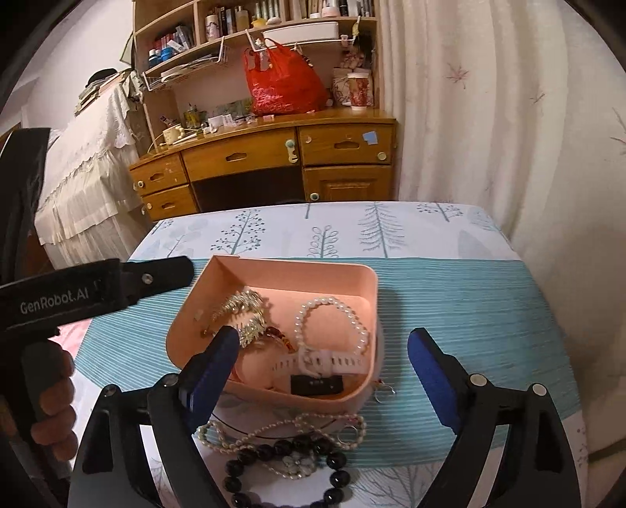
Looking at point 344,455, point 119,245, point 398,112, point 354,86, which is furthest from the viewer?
point 119,245

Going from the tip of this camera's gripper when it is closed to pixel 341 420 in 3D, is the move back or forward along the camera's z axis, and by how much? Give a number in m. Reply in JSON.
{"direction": "forward", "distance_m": 0.035}

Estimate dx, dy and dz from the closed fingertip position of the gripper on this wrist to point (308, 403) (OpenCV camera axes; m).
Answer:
(-0.010, 0.060, 0.019)

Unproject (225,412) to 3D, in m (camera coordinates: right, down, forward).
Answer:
(-0.084, 0.128, 0.168)

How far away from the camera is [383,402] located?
171 millimetres

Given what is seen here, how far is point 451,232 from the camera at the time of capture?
0.312 m

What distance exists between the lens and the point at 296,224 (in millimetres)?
352

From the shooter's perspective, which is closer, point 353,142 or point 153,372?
point 153,372

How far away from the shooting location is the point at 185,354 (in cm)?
18.3

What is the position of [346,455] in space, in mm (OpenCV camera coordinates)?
(20, 146, 141)

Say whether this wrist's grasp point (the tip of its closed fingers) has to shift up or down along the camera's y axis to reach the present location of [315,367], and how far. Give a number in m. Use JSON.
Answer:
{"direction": "down", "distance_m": 0.040}

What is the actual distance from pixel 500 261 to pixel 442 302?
0.428 feet

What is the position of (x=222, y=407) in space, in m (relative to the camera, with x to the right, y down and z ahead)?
(-0.087, 0.125, 0.172)

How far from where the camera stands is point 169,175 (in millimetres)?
912

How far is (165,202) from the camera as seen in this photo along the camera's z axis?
3.305ft

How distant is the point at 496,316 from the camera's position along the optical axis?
20.3 centimetres

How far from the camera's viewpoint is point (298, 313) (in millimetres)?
232

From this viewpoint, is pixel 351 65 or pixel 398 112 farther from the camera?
pixel 351 65

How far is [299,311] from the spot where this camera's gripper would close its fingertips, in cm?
10.7

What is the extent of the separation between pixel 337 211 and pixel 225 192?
33.18 inches

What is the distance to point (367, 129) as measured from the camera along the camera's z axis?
30.25 inches

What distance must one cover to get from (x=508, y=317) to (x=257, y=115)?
1230mm

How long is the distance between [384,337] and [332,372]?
0.233 feet

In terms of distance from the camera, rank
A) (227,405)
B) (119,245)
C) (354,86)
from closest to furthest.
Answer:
(227,405)
(354,86)
(119,245)

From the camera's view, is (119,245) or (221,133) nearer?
(221,133)

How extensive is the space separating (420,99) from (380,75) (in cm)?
49.1

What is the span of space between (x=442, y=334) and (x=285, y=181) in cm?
90.9
